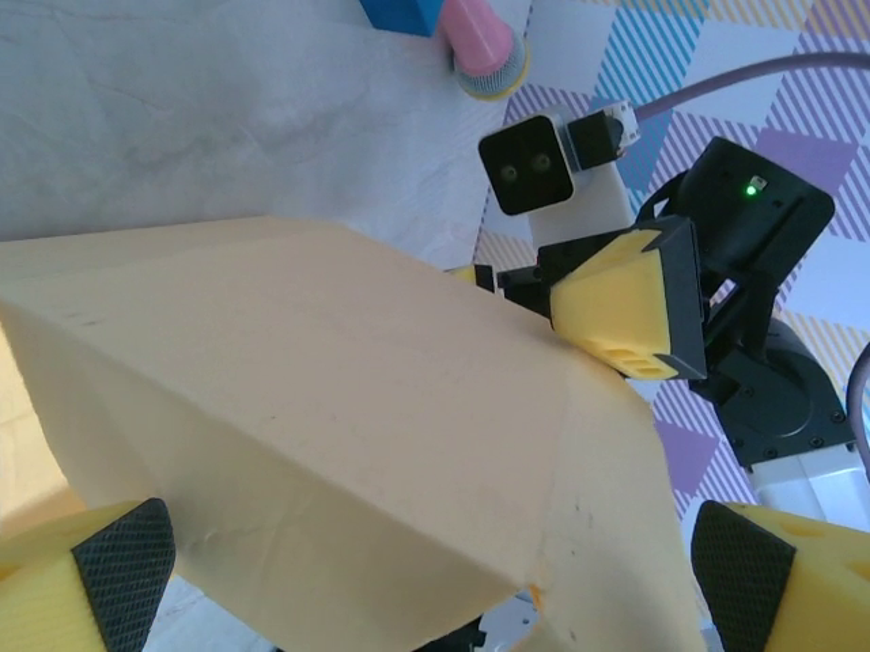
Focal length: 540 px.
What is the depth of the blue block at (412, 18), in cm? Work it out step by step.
Physical span ≈ 3.4 cm
Endpoints: (369, 18), (438, 18)
Span in the image = 438 - 369 = 69 px
Distance from the camera = focal length · physical span / span in the image = 540 · 3.4 / 69 = 26.6 cm
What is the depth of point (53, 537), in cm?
7.5
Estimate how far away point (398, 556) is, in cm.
8.0
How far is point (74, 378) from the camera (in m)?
0.10
